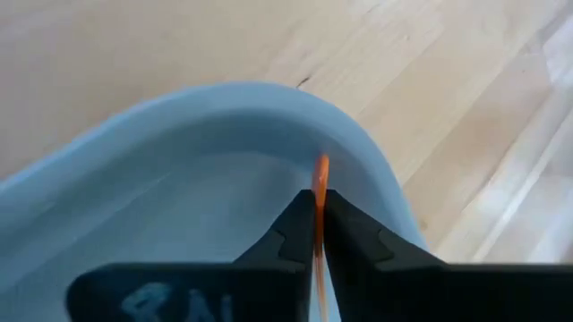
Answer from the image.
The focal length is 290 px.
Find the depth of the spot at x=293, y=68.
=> around 4.4 in
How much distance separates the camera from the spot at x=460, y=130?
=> around 6.4 in
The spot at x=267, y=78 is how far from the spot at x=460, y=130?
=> around 4.7 in
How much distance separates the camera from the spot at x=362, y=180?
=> around 5.5 in
